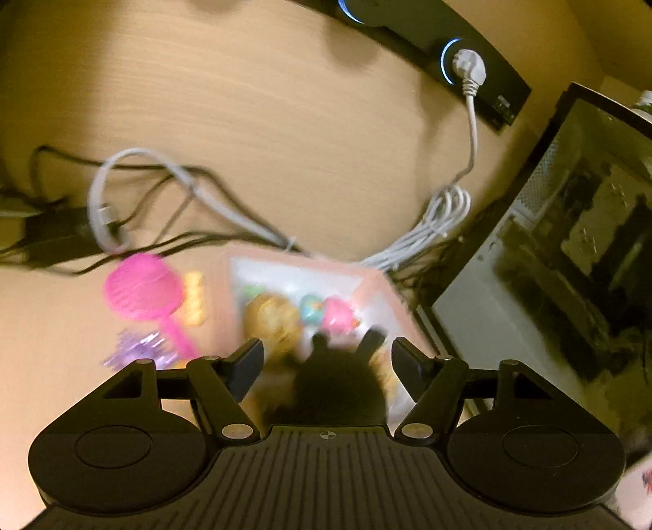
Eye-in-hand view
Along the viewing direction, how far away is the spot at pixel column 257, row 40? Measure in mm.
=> 224 mm
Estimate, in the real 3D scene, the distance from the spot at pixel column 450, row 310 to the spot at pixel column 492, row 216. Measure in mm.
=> 137 mm
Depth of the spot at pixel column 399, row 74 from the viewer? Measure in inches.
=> 11.1 in
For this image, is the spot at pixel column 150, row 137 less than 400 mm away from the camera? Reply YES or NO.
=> YES
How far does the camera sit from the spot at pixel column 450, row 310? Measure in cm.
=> 39.1 cm
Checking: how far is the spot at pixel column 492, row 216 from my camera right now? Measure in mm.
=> 347 mm
